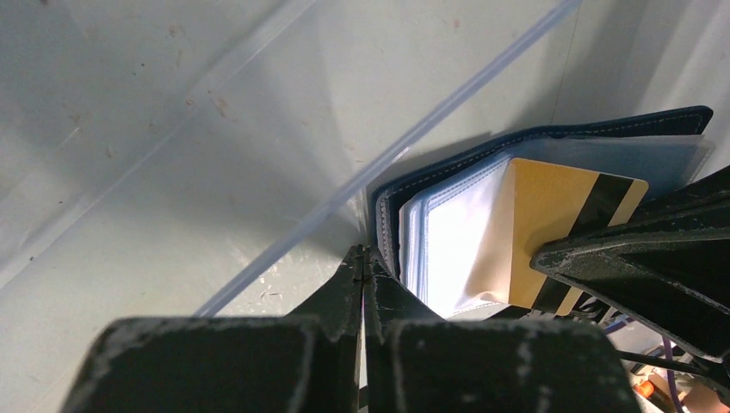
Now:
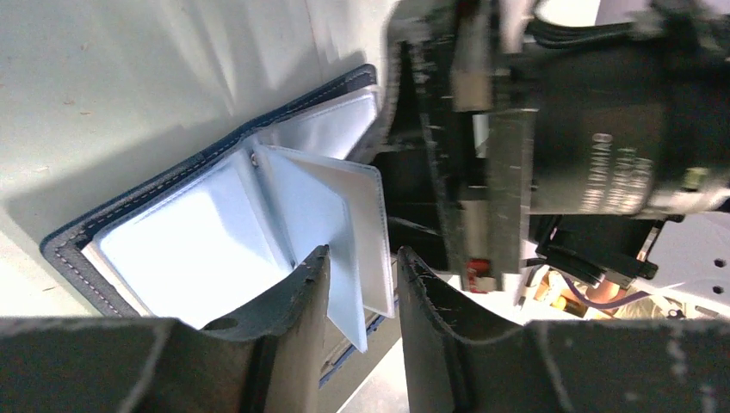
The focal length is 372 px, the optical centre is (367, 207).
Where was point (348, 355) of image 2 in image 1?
hidden
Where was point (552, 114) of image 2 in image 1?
out of view
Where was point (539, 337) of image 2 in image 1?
on the gripper
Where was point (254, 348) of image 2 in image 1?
on the gripper
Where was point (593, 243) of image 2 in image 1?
out of view
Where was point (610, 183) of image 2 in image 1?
out of view
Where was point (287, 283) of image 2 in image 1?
on the gripper
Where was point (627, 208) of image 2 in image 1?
out of view
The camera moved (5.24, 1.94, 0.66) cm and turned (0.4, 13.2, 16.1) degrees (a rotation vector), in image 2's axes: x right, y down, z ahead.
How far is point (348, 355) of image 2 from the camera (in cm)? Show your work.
Same point in image 1: hidden, so can't triangulate
Estimated depth ≈ 29.8 cm
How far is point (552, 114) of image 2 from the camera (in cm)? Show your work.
Same point in image 1: out of view, so can't triangulate
Estimated depth ≈ 10.0 cm
